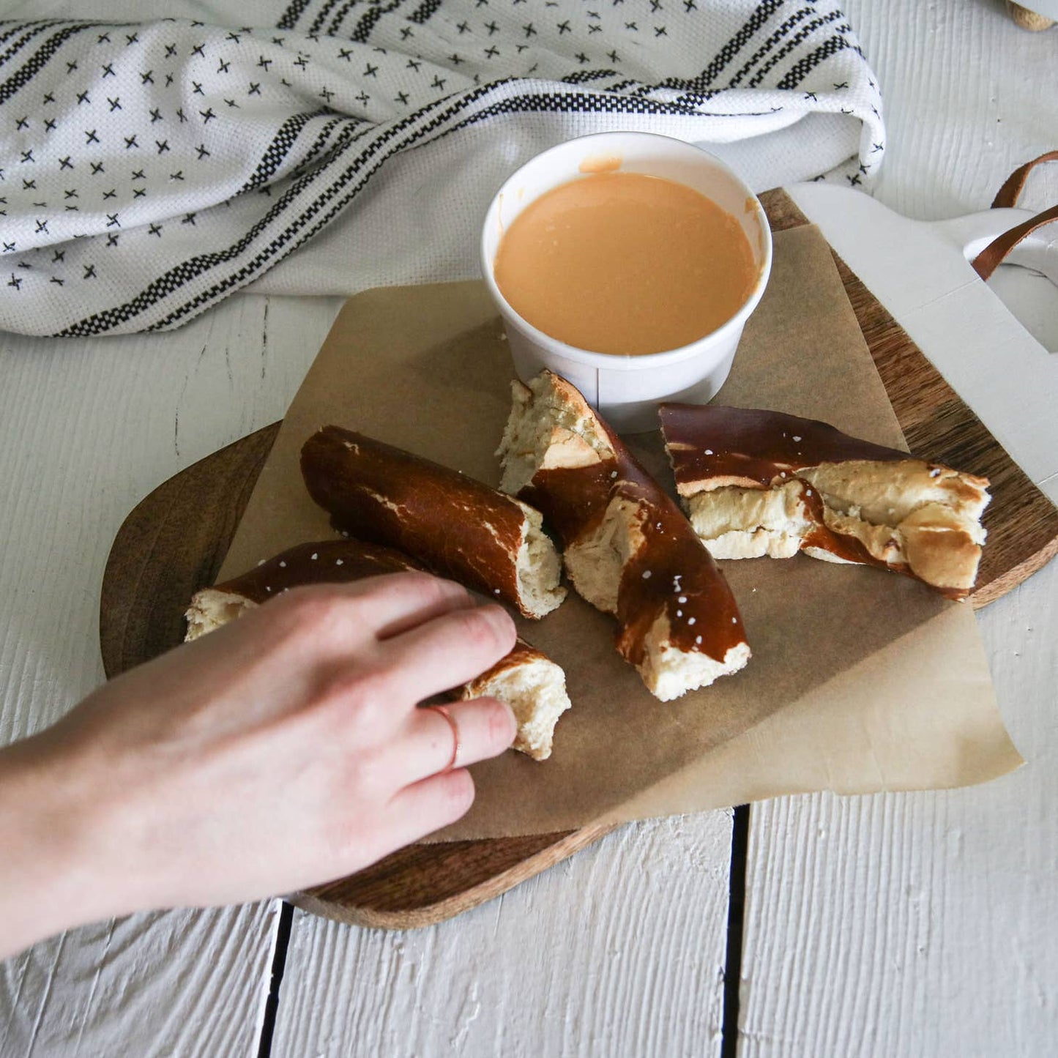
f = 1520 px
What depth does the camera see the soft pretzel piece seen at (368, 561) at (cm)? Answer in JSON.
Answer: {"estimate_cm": 47.9}
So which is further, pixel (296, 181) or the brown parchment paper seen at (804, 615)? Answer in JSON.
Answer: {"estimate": "pixel (296, 181)"}
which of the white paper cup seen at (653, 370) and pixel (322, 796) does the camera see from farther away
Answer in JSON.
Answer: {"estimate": "white paper cup seen at (653, 370)"}
